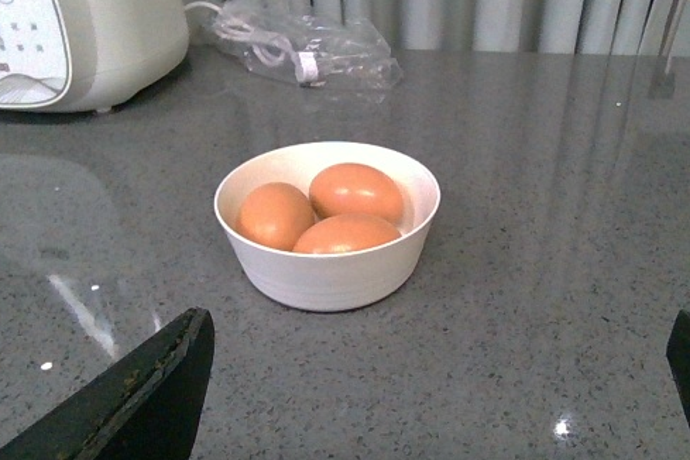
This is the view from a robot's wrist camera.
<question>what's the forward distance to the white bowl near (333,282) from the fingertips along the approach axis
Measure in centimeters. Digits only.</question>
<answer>13.0</answer>
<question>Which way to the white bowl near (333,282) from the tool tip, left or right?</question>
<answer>left</answer>
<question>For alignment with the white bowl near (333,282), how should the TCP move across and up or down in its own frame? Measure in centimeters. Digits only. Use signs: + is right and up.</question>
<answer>[-3.3, -9.3]</answer>
